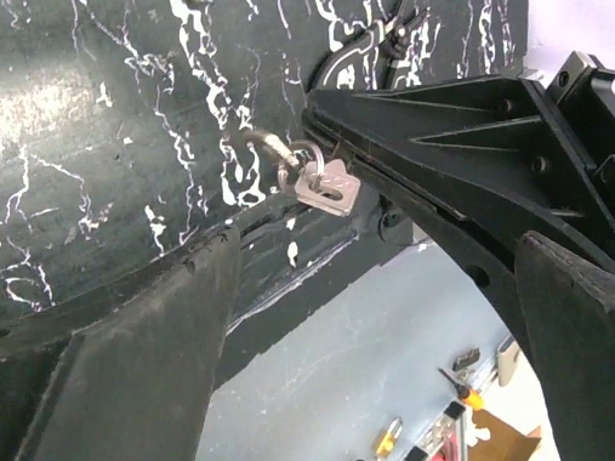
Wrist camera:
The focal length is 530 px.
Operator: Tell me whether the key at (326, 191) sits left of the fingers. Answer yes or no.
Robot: Yes.
